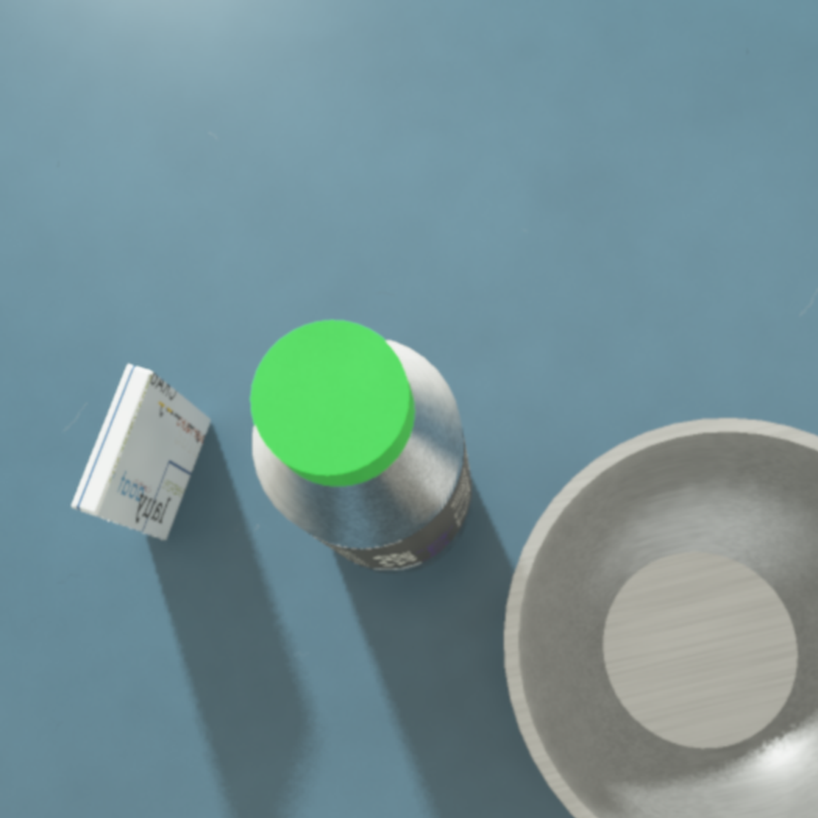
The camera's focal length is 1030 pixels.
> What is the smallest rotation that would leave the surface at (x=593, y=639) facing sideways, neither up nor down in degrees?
48
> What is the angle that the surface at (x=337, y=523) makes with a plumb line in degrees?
24
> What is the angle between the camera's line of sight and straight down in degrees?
15
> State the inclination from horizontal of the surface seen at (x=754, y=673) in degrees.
0
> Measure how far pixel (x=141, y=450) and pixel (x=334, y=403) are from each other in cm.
10
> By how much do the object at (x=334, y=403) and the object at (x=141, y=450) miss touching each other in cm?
4
